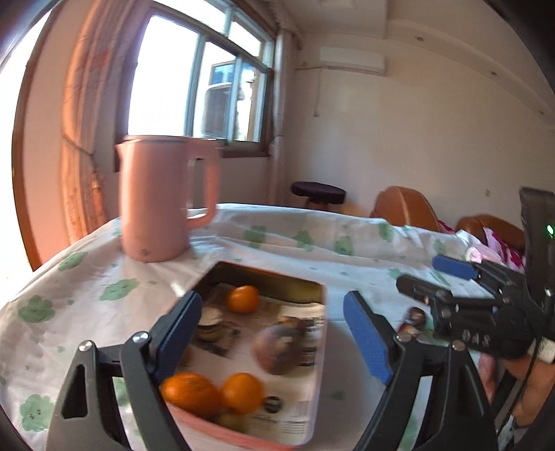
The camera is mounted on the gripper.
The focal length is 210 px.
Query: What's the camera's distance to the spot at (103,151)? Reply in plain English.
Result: About 26.7 inches from the camera.
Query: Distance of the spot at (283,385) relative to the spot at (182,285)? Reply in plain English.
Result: The distance is about 7.9 inches.
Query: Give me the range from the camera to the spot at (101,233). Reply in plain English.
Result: Estimated at 13.4 inches.
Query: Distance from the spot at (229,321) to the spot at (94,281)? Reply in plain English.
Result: roughly 9.1 inches
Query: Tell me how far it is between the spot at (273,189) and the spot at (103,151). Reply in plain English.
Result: ~75.3 inches
